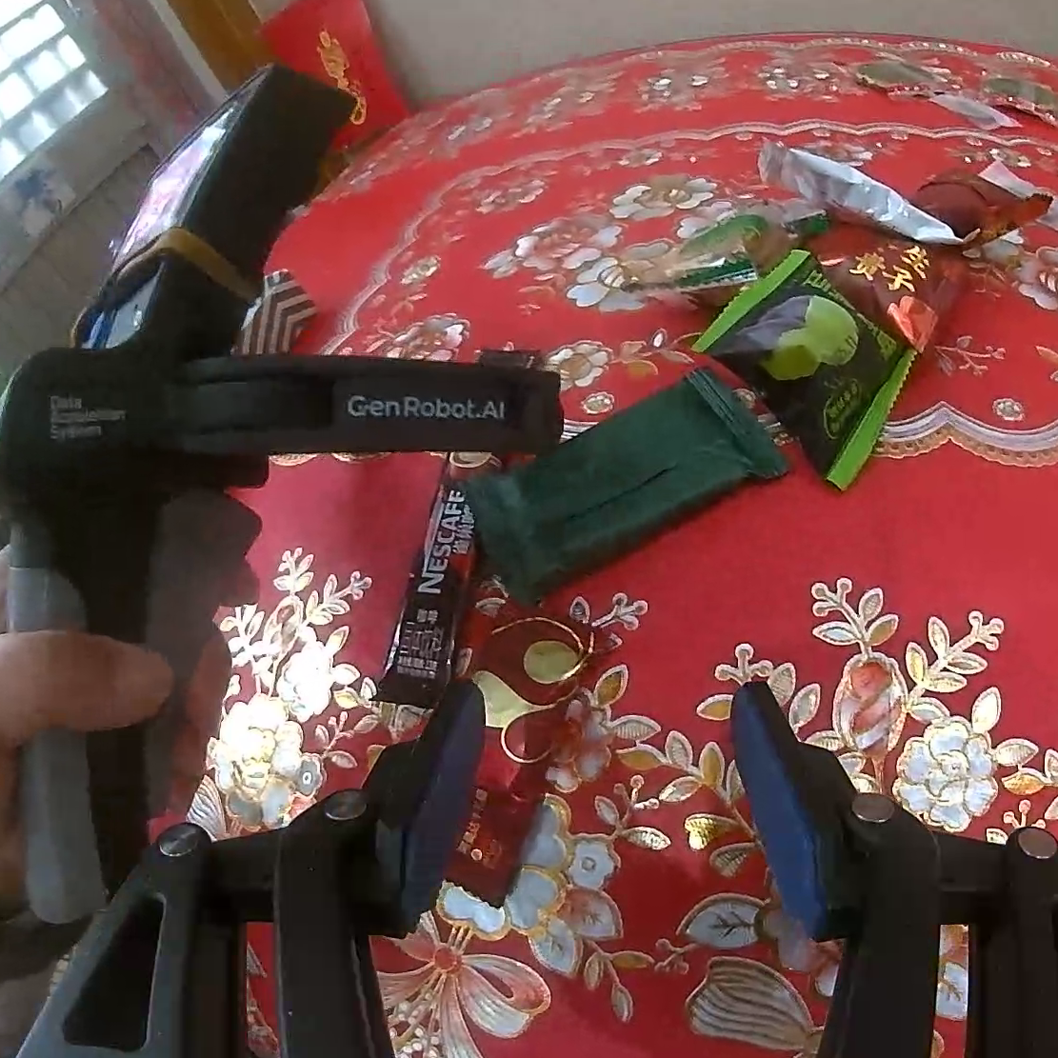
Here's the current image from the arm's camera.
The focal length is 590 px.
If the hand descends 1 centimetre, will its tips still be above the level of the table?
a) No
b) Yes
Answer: b
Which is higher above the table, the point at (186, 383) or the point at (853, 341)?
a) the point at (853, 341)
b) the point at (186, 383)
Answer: b
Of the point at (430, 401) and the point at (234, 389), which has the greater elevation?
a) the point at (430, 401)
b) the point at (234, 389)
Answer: b
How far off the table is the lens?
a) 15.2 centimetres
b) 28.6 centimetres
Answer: a
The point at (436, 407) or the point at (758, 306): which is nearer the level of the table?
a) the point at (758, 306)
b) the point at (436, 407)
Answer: a
